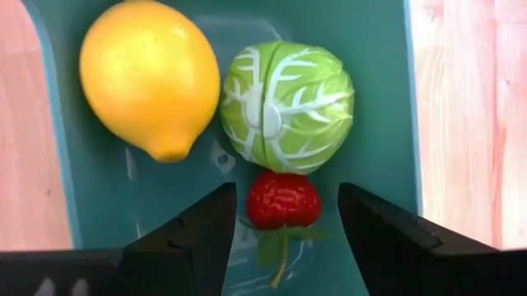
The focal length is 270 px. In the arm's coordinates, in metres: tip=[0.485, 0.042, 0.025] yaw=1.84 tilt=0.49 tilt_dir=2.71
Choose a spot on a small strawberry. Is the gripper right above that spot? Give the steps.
Small strawberry: pixel (284, 206)
Spot straight below the gripper: (290, 197)
Gap right in the image ~ -0.003 m
Gap up in the image ~ -0.003 m
Image right, in the arm's axes = (cos(yaw), sin(yaw)) = (cos(1.84), sin(1.84)) = (-0.266, 0.964)
Image up, in the arm's axes = (-sin(yaw), cos(yaw)) = (-0.964, -0.266)
Move = gap right * image right + gap up * image up = -0.003 * (-0.266, 0.964) + (-0.003) * (-0.964, -0.266) = (0.004, -0.002) m
New position = tip + move = (0.485, 0.042) + (0.004, -0.002) = (0.489, 0.040) m
Distance to move = sqrt(0.004**2 + (-0.002)**2) = 0.004 m
Lined up (within 0.02 m)? 0.004 < 0.02, so yes
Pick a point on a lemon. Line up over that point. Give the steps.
Lemon: pixel (149, 65)
Spot straight below the gripper: (290, 197)
Gap right in the image ~ -0.052 m
Gap up in the image ~ 0.044 m
Image right, in the arm's axes = (cos(yaw), sin(yaw)) = (cos(1.84), sin(1.84)) = (-0.266, 0.964)
Image up, in the arm's axes = (-sin(yaw), cos(yaw)) = (-0.964, -0.266)
Move = gap right * image right + gap up * image up = -0.052 * (-0.266, 0.964) + 0.044 * (-0.964, -0.266) = (-0.029, -0.062) m
New position = tip + move = (0.485, 0.042) + (-0.029, -0.062) = (0.456, -0.020) m
Distance to move = sqrt((-0.029)**2 + (-0.062)**2) = 0.068 m
Lined up to begin with (within 0.02 m)? 0.068 >= 0.02, so no
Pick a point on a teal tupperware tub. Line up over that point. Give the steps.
Teal tupperware tub: pixel (128, 191)
Spot straight below the gripper: (290, 197)
Gap right in the image ~ -0.063 m
Gap up in the image ~ 0.003 m
Image right, in the arm's axes = (cos(yaw), sin(yaw)) = (cos(1.84), sin(1.84)) = (-0.266, 0.964)
Image up, in the arm's axes = (-sin(yaw), cos(yaw)) = (-0.964, -0.266)
Move = gap right * image right + gap up * image up = -0.063 * (-0.266, 0.964) + 0.003 * (-0.964, -0.266) = (0.014, -0.062) m
New position = tip + move = (0.485, 0.042) + (0.014, -0.062) = (0.499, -0.020) m
Distance to move = sqrt(0.014**2 + (-0.062)**2) = 0.064 m
Lined up to begin with (within 0.02 m)? 0.064 >= 0.02, so no
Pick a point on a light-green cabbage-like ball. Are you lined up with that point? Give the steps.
Light-green cabbage-like ball: pixel (286, 105)
Spot straight below the gripper: (290, 197)
Gap right in the image ~ -0.009 m
Gap up in the image ~ 0.035 m
Image right, in the arm's axes = (cos(yaw), sin(yaw)) = (cos(1.84), sin(1.84)) = (-0.266, 0.964)
Image up, in the arm's axes = (-sin(yaw), cos(yaw)) = (-0.964, -0.266)
Move = gap right * image right + gap up * image up = -0.009 * (-0.266, 0.964) + 0.035 * (-0.964, -0.266) = (-0.031, -0.018) m
New position = tip + move = (0.485, 0.042) + (-0.031, -0.018) = (0.454, 0.024) m
Distance to move = sqrt((-0.031)**2 + (-0.018)**2) = 0.036 m
Lined up (within 0.02 m)? 0.036 >= 0.02, so no
